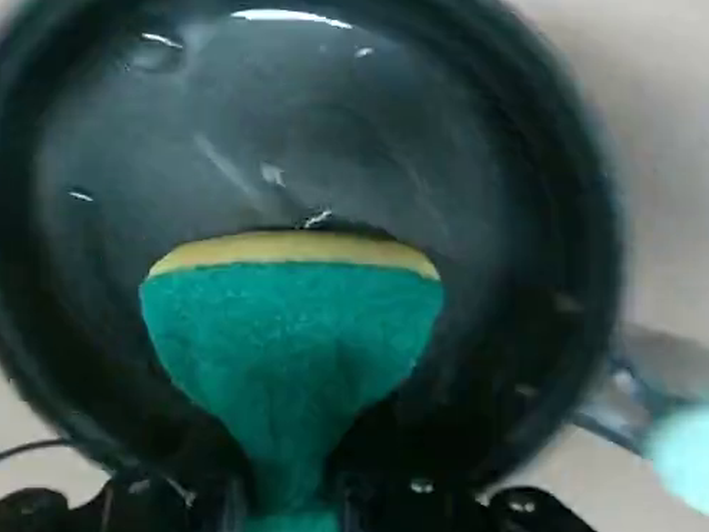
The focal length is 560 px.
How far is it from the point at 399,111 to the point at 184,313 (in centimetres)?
7.1

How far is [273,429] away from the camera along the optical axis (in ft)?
0.402

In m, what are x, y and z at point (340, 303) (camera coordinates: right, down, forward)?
(-0.003, 0.008, 0.122)

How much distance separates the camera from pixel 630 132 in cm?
13.6

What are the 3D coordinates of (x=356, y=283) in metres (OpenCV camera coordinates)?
(0.000, 0.004, 0.122)

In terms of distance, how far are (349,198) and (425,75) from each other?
3.7cm

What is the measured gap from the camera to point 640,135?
0.136 metres

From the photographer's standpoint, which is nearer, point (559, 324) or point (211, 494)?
point (211, 494)

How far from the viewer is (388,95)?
0.444ft

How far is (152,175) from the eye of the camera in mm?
150

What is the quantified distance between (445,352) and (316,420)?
54mm

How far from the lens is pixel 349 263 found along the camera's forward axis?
123 mm

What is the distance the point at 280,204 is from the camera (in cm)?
15.0

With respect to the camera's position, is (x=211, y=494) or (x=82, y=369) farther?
(x=82, y=369)

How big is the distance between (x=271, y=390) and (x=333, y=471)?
21mm

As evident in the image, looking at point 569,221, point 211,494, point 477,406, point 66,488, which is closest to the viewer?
point 211,494

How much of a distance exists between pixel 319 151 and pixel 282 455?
7.5 centimetres

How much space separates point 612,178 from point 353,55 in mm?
65

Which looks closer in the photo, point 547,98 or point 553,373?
point 547,98

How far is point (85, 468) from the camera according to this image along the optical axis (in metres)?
0.206

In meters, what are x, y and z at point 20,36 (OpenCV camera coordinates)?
(-0.073, -0.050, 0.117)

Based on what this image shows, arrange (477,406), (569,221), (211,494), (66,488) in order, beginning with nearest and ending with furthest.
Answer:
(211,494) < (569,221) < (477,406) < (66,488)

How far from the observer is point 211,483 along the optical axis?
108mm
